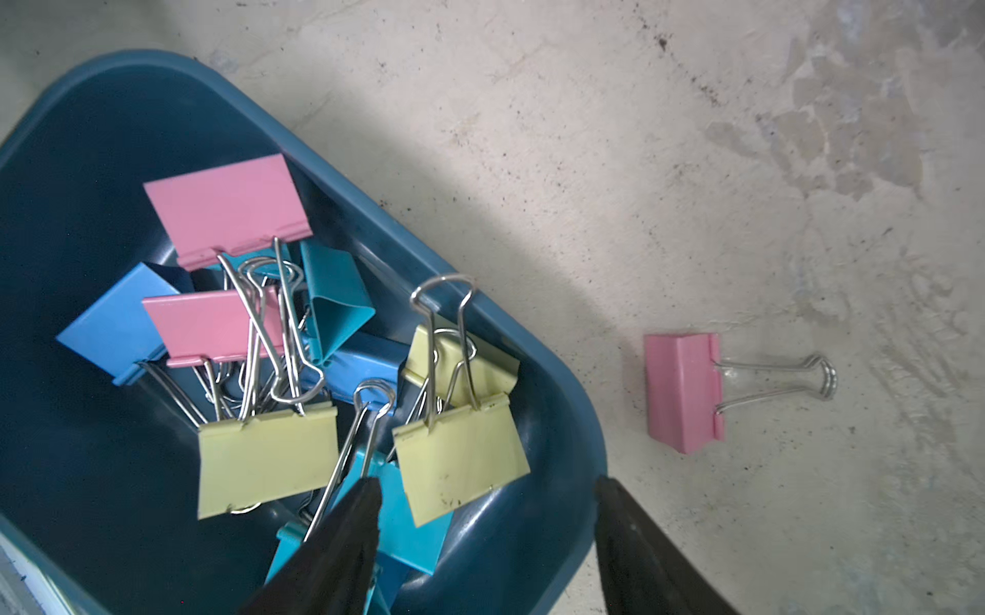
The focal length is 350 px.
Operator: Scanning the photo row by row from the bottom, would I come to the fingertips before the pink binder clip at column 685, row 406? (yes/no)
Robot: Yes.
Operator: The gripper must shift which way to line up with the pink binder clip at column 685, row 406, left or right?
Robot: Confirmed: right.
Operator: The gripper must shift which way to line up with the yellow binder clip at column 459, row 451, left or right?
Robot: Confirmed: left.
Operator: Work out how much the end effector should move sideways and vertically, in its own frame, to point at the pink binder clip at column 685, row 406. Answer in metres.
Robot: To line the gripper up with the pink binder clip at column 685, row 406 in its own frame, it should move 0.092 metres to the right and 0.024 metres down.
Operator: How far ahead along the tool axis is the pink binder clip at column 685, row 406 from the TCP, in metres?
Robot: Still 0.064 metres.
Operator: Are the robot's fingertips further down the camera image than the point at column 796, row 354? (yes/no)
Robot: Yes.
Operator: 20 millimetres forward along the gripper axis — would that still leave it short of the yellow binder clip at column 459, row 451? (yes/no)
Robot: Yes
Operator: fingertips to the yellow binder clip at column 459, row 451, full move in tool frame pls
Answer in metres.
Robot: It's 0.013 metres to the left, 0.030 metres down and 0.043 metres forward.
